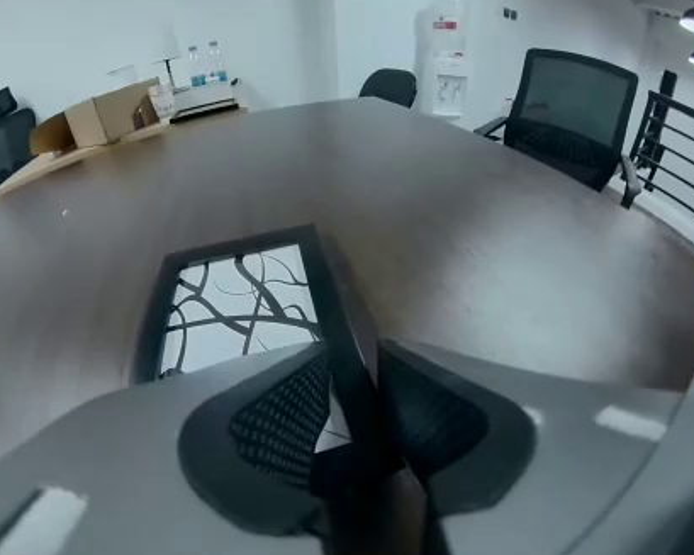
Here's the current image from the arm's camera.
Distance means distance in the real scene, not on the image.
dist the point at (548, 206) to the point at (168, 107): 87.3 cm
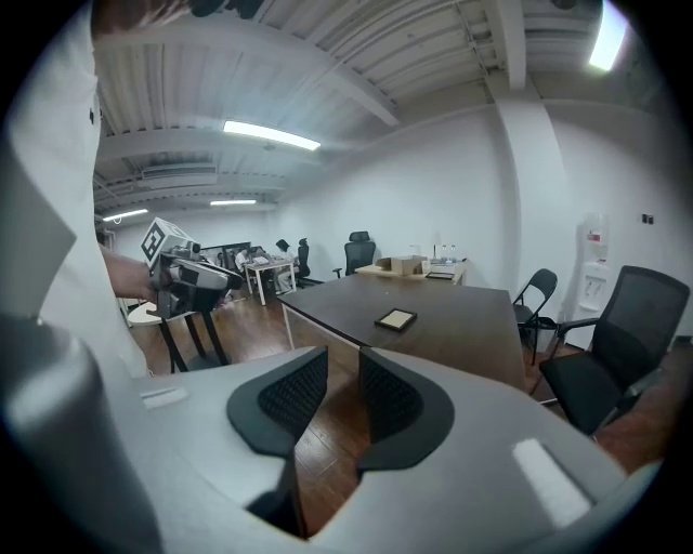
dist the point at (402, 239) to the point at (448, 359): 187.2 cm
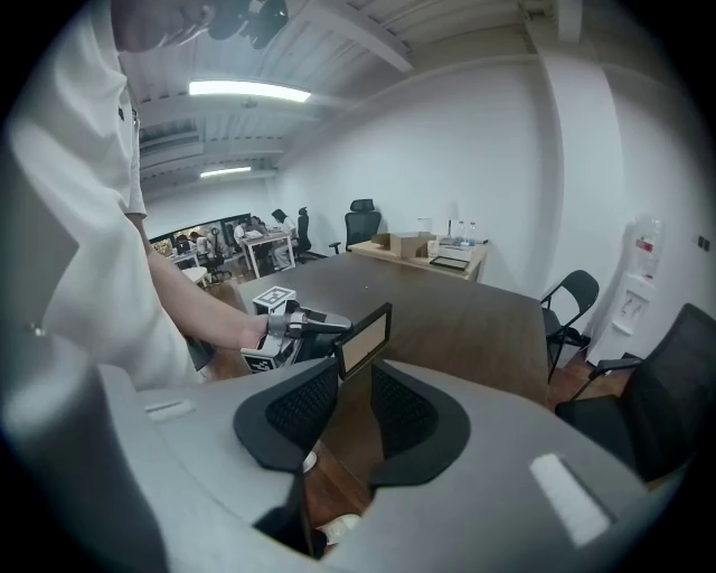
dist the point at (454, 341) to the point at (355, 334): 27.5 cm
